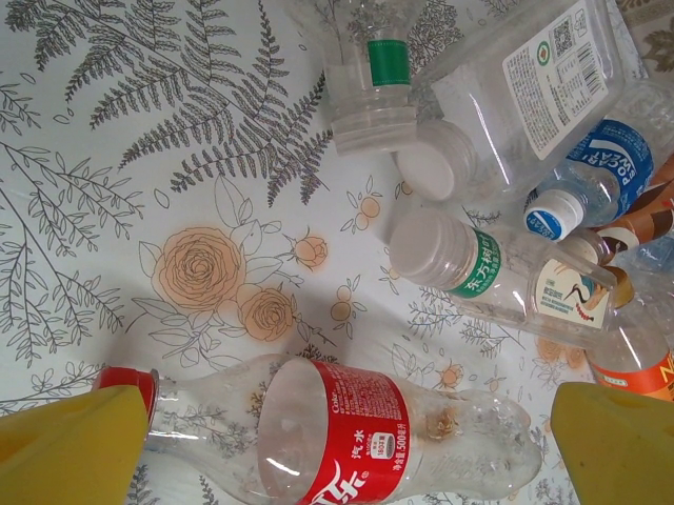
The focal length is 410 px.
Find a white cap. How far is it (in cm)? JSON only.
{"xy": [555, 213], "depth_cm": 26.0}
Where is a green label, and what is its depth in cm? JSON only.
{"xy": [390, 60], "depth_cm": 17.8}
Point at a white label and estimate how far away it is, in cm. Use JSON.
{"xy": [553, 73], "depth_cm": 23.2}
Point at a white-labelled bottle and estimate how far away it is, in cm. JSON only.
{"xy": [503, 276], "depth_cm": 22.3}
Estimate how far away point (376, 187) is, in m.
0.238
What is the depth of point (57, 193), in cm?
16.0
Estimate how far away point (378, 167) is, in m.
0.237
